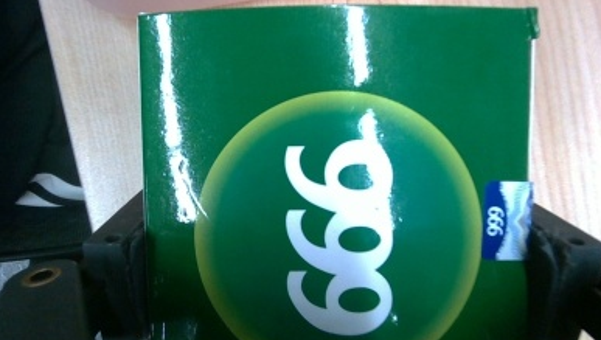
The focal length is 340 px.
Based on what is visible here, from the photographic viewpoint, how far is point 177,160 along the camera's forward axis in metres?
0.07

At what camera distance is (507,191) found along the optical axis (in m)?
0.07

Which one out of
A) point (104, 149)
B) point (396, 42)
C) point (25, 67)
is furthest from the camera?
point (25, 67)

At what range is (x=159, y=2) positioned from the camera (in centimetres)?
13.1

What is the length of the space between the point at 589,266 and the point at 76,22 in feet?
0.60

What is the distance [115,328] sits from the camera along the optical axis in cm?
6.8

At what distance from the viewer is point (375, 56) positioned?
0.209 ft

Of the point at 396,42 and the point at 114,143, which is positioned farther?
the point at 114,143

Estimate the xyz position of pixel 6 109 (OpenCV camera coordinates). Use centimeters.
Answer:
(-18.6, -3.8, 20.7)

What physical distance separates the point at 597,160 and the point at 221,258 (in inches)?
7.19

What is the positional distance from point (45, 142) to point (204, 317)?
9.26 inches

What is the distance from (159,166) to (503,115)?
6.8 cm

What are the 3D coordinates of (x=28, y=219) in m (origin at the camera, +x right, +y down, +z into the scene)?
(-0.234, 0.043, 0.282)

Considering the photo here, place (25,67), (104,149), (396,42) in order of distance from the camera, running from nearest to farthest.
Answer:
(396,42), (104,149), (25,67)

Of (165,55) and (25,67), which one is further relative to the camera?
(25,67)

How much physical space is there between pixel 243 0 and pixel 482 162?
116 mm

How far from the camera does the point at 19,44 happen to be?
0.19 metres

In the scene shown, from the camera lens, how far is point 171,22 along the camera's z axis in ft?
0.21

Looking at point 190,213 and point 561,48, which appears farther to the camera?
point 561,48

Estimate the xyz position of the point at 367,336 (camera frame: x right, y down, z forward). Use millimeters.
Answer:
(13, 34, 68)

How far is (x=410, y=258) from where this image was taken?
6.7cm

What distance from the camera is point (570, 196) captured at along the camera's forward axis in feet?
0.53

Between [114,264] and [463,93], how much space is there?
74 mm
